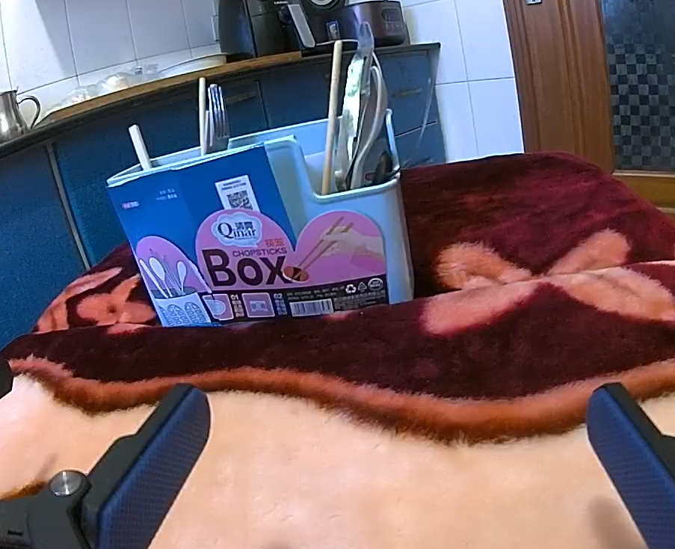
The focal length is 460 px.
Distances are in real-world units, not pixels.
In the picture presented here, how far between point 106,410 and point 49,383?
0.249 ft

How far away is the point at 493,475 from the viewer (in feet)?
0.466

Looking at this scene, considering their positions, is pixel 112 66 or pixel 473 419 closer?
pixel 473 419

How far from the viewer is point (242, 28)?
111.4 cm

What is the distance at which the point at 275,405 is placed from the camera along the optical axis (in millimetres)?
208

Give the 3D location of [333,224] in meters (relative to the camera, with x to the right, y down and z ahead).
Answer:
(-0.002, -0.027, 0.254)

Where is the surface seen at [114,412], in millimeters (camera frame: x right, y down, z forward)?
(-126, 76, 226)

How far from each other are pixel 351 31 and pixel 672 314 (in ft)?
4.432

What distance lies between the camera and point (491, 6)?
120.5 cm

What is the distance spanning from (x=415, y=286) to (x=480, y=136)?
4.268 feet

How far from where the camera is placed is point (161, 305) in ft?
1.012

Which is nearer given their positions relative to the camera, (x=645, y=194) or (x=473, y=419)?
(x=473, y=419)

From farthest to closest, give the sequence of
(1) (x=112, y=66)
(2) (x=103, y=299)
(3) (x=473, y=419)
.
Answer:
(1) (x=112, y=66) → (2) (x=103, y=299) → (3) (x=473, y=419)

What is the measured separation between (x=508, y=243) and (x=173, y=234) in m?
0.227

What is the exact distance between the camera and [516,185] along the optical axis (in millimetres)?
415

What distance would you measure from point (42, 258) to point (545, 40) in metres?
1.372

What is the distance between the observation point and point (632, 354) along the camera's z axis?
0.171m

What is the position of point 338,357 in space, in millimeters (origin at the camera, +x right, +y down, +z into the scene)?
(0, 42, 234)

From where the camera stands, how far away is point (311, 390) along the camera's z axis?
21.3cm

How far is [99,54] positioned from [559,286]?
1.305m

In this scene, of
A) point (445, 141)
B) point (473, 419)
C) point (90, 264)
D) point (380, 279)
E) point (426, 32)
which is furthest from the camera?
point (445, 141)

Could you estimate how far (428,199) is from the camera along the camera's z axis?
0.437m

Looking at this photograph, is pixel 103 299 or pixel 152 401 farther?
pixel 103 299
